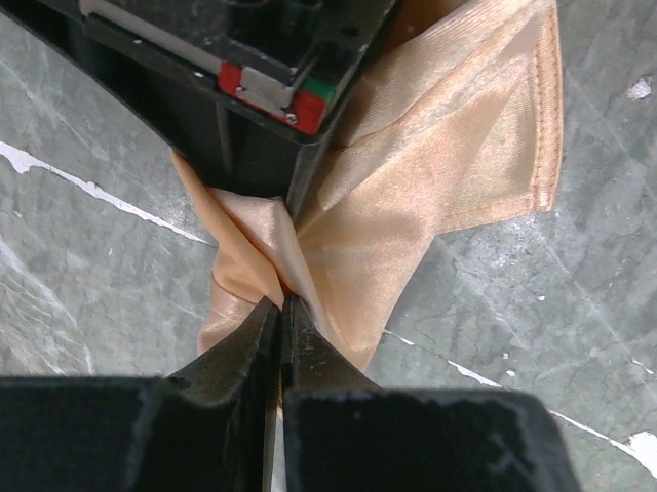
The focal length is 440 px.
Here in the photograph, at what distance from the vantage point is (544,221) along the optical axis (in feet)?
0.53

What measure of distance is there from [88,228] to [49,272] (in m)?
0.04

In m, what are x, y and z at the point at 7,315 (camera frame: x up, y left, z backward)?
(-0.035, 0.161, -0.211)

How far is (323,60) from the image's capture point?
0.08m

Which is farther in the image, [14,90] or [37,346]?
[37,346]

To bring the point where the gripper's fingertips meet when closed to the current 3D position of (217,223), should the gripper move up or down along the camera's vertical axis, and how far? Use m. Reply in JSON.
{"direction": "up", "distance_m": 0.025}

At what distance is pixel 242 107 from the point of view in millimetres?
79

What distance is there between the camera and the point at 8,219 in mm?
188

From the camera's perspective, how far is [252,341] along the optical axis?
9.7cm

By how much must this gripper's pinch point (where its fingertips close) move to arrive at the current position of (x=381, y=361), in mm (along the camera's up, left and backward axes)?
(-31, -38, -44)

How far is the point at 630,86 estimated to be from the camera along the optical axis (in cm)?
14.0

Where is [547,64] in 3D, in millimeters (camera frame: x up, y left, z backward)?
(51, -62, -129)

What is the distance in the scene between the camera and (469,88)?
0.12 metres

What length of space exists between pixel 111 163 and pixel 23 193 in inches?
1.86

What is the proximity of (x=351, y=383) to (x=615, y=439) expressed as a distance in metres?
0.17

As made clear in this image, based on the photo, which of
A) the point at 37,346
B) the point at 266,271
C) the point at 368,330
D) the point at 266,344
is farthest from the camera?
the point at 37,346

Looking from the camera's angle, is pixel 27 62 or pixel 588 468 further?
pixel 588 468

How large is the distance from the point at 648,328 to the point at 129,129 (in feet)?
0.69

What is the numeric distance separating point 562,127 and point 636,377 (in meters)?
0.11

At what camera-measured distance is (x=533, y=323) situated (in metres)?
0.18

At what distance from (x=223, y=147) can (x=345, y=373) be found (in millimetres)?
70

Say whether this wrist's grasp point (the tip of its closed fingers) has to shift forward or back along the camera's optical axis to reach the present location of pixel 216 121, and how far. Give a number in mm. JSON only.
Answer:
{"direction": "back", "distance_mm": 31}

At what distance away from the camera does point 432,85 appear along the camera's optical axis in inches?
4.69

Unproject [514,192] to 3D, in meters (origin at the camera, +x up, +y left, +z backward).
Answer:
(0.018, -0.062, -0.151)

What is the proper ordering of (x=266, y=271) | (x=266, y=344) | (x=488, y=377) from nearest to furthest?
(x=266, y=344), (x=266, y=271), (x=488, y=377)

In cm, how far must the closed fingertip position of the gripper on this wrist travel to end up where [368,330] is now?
3.2
